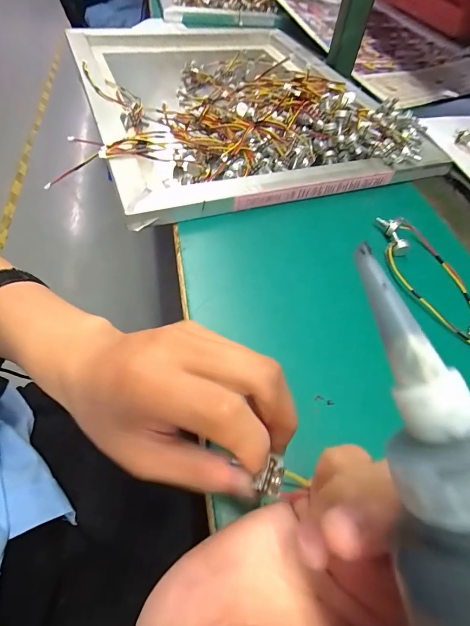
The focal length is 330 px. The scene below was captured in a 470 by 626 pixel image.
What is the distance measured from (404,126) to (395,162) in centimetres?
6.8

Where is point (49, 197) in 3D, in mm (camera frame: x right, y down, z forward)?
(-969, -604, 1737)

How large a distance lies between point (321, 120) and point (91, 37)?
46.6 cm

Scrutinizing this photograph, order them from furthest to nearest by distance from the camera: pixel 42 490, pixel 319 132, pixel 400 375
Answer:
pixel 319 132 > pixel 42 490 > pixel 400 375

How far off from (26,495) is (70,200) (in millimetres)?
1804

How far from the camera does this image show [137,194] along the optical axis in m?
0.324

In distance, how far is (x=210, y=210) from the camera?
1.121ft

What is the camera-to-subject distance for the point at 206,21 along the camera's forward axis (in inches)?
28.05

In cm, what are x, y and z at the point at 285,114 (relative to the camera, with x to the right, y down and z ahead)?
(6.7, -26.3, 44.0)

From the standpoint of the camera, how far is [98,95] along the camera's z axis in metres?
0.439

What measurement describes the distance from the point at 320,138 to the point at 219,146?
12.3cm

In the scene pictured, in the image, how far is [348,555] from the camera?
0.090 m

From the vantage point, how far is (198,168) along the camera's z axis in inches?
14.58

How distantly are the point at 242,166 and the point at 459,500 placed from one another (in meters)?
0.376

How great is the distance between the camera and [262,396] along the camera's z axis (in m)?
0.148

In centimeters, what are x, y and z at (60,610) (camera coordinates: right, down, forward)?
(-14.8, 25.2, 28.2)

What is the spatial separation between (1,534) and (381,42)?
1.094 metres

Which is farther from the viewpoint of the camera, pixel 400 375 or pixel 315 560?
pixel 315 560

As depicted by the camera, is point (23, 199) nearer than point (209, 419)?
No

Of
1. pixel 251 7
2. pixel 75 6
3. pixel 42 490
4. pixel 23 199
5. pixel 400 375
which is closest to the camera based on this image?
pixel 400 375

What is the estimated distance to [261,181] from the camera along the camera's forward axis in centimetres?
35.7

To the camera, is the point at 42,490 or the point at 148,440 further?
the point at 42,490

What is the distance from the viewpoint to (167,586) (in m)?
0.122
